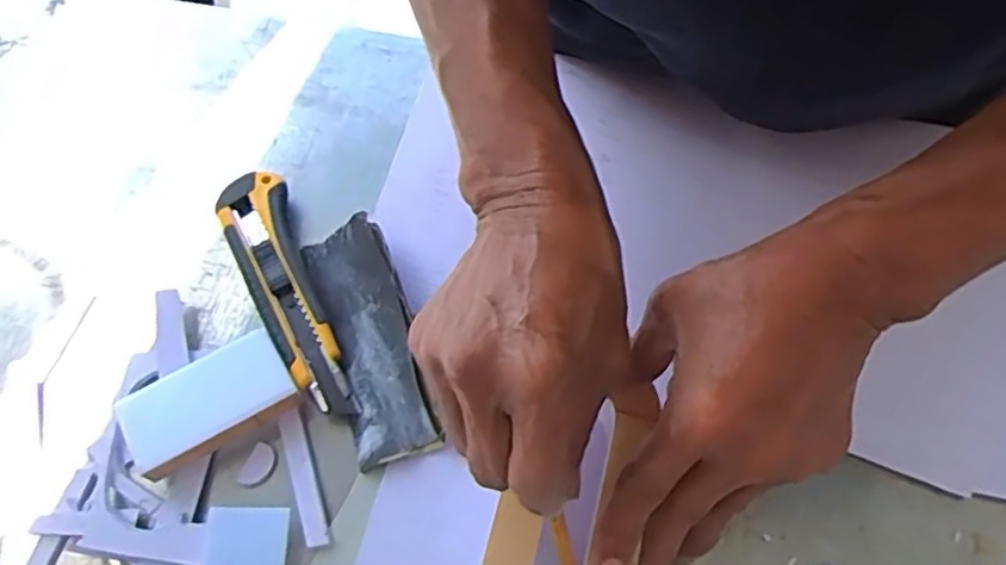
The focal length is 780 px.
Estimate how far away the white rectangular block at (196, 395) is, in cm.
39.6
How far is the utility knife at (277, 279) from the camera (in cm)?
43.5
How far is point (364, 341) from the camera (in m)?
0.405
